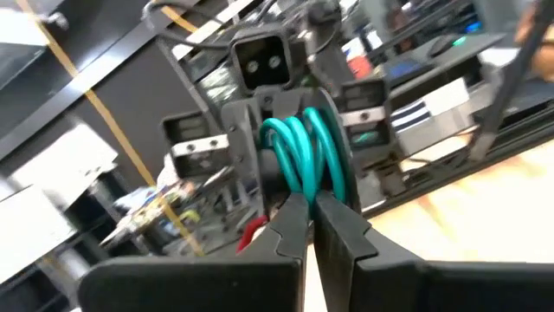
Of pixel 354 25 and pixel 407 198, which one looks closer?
pixel 407 198

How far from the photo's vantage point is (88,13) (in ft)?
10.52

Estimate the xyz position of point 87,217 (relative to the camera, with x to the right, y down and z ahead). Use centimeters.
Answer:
(-276.4, 83.9, 400.1)

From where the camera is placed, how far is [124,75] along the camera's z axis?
3.43 m

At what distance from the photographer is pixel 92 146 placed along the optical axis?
11.983 feet

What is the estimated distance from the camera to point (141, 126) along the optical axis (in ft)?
11.76

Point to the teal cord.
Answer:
(305, 152)

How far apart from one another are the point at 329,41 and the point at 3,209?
15.054ft

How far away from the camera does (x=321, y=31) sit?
48.7 cm

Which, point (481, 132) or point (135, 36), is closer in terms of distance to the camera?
point (481, 132)

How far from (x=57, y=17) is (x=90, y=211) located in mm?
2501

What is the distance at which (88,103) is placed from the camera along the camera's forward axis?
352.5 cm

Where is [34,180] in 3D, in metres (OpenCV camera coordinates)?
(-3.330, 0.296, 3.760)

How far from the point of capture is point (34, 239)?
348.1cm

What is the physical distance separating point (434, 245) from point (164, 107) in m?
3.60

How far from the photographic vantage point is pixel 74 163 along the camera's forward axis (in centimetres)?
369.7

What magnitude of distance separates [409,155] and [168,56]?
3.35m

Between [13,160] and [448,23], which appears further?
[13,160]
